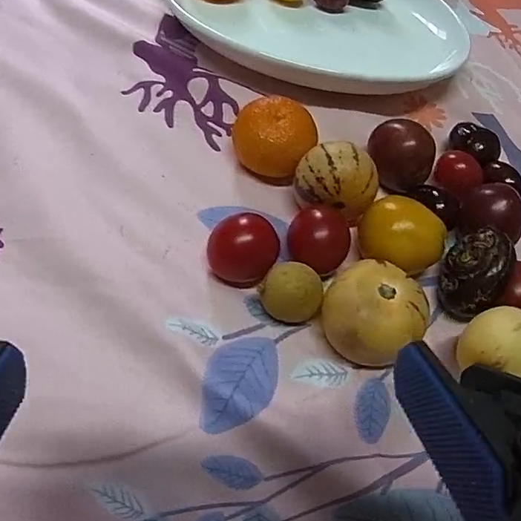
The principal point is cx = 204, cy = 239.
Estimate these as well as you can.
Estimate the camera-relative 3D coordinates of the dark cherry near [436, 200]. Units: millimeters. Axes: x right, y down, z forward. (116, -6, 210)
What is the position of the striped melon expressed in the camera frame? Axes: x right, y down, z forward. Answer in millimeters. (60, -18, 202)
